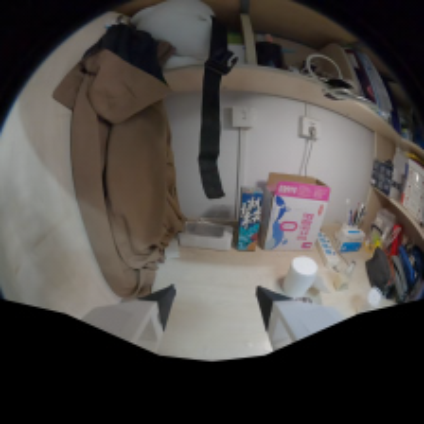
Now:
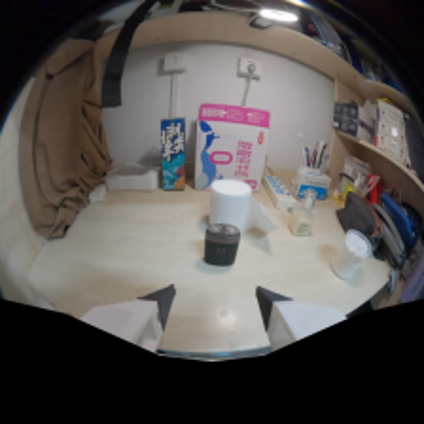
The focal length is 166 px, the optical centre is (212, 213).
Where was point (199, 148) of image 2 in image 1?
[272, 219]
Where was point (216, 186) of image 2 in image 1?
[295, 265]
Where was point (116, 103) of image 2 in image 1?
[219, 192]
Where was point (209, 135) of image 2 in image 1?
[282, 208]
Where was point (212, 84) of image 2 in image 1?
[277, 145]
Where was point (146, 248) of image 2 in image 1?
[241, 311]
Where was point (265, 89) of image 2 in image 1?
[321, 150]
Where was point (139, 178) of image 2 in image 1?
[215, 240]
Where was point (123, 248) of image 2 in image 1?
[222, 311]
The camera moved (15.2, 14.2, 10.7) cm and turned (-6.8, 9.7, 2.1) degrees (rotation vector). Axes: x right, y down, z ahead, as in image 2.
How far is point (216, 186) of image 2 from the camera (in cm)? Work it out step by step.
Match in image 1: (295, 265)
Lens distortion: too large to triangulate
Depth: about 33.1 cm
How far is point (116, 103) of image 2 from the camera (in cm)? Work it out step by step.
Match in image 1: (219, 192)
Lens distortion: too large to triangulate
Depth: about 23.8 cm
